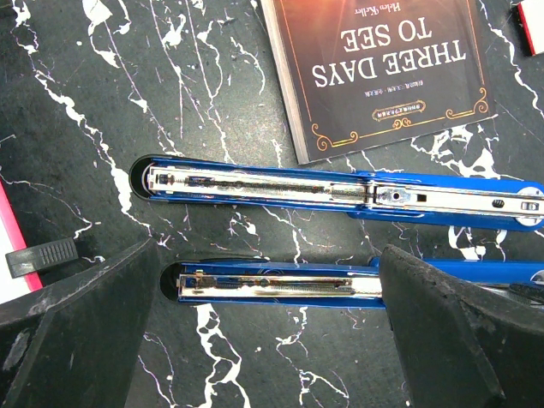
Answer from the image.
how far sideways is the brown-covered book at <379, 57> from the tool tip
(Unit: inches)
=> 2.8 to the right
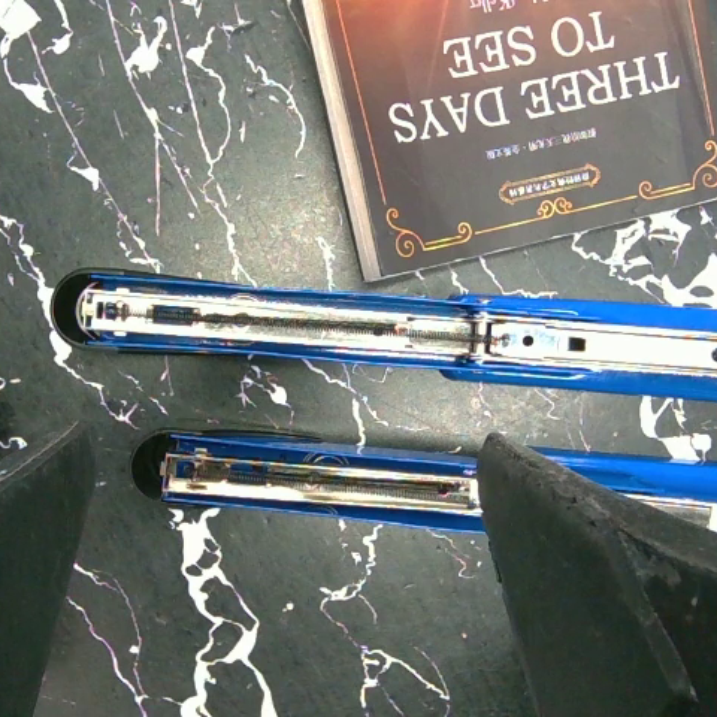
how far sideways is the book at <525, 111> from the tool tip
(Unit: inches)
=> 3.4 to the right
